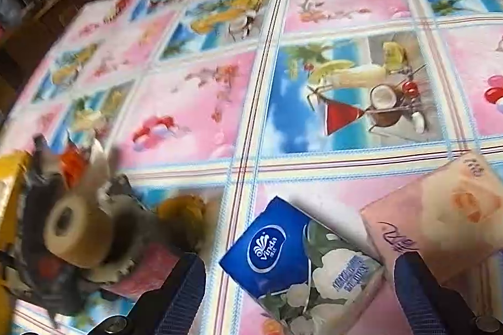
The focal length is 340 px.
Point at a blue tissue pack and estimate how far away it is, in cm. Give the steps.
Location: (302, 271)
Endpoints: (268, 313), (335, 233)
Span in pixels = sqrt((335 - 268)^2 + (313 - 233)^2) = 104 px
Real span ≈ 5.3 cm
Depth = focal length * real span / span in pixels = 340 * 5.3 / 104 = 17.3 cm
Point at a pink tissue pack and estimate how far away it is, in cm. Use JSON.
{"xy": [448, 219], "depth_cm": 15.5}
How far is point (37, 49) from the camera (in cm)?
123.3
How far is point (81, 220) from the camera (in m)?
0.13
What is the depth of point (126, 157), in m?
0.28
